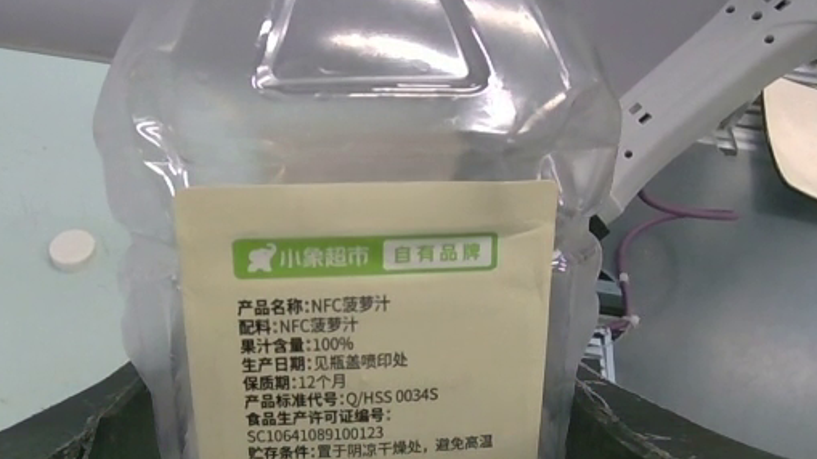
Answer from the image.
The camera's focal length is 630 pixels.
What's the depth of the yellowish label in this frame?
A. 5.2 cm
B. 9.4 cm
B. 9.4 cm
Estimate the white cap's real width, not how big it looks in the image.
A. 4.0 cm
B. 8.0 cm
A. 4.0 cm
